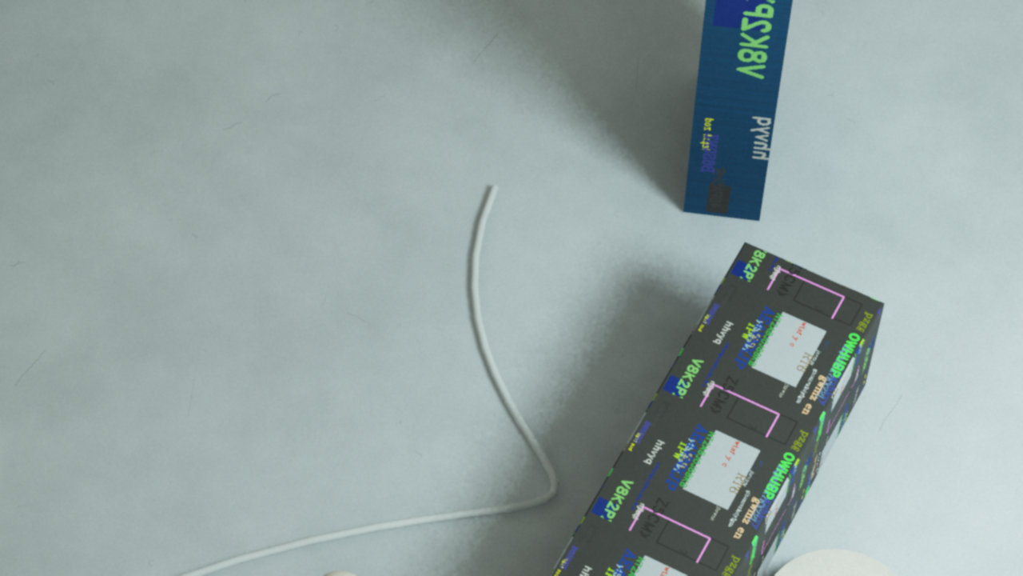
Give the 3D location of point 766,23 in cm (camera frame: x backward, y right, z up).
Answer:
(-106.9, 10.5, 10.9)

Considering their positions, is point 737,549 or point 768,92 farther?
point 768,92

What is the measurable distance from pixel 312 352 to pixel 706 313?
7.27 inches

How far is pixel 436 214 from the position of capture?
1.192 metres

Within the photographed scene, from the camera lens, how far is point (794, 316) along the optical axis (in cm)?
108.2

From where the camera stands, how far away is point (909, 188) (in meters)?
1.201

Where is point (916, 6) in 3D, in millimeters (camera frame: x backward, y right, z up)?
(-1259, 196, 137)

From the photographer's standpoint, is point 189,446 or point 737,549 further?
point 189,446

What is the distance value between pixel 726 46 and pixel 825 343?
0.131 metres

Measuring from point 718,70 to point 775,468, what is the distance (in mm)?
175

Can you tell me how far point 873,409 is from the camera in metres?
1.138

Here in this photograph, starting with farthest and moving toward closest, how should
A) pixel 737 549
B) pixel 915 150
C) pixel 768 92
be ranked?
pixel 915 150 > pixel 768 92 > pixel 737 549

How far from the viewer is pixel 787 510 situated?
1077mm

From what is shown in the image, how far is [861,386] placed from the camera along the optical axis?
3.721 ft

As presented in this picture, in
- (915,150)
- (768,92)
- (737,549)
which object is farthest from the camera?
(915,150)

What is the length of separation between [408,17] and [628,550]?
0.343 meters

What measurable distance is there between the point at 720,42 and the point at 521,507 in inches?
8.44

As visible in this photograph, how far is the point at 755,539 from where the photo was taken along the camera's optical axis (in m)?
1.027

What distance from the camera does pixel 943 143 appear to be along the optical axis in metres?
1.215

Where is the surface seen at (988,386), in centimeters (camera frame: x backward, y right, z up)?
(-114.4, 21.0, -4.4)

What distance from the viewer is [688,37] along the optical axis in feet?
4.094

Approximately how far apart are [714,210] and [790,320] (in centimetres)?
12.0
